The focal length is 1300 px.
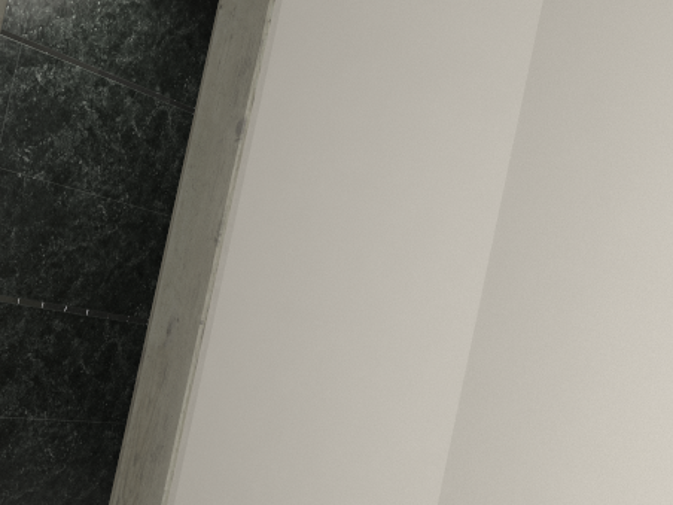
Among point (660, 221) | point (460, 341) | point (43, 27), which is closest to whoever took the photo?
point (660, 221)

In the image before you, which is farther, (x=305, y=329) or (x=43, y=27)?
(x=43, y=27)

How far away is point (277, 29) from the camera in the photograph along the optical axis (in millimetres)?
3573

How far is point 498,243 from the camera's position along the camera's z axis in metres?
3.15

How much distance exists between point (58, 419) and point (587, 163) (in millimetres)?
4227

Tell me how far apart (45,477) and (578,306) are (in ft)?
14.0

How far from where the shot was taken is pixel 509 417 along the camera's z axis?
9.96 feet

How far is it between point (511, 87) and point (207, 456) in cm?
123

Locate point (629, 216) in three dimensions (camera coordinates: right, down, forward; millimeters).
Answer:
(662, -86, 2923)

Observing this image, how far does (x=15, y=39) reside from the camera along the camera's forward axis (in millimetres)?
6112

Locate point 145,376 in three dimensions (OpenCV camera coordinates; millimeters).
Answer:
(-498, 334, 3644)

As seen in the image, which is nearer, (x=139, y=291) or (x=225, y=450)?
(x=225, y=450)

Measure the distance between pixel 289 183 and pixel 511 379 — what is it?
0.82 m

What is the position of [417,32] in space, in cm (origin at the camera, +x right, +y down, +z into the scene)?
(21, -56, 336)

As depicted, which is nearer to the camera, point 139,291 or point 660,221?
point 660,221

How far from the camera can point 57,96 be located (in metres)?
6.36

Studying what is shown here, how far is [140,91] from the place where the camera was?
268 inches

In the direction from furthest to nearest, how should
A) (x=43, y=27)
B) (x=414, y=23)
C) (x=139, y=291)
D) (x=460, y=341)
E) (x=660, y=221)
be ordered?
(x=139, y=291), (x=43, y=27), (x=414, y=23), (x=460, y=341), (x=660, y=221)

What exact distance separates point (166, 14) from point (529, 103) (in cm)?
401

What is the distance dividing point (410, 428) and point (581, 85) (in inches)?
36.5

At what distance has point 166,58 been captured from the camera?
6.92 m

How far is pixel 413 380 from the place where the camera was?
3.21 metres

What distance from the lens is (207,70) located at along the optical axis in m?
3.69
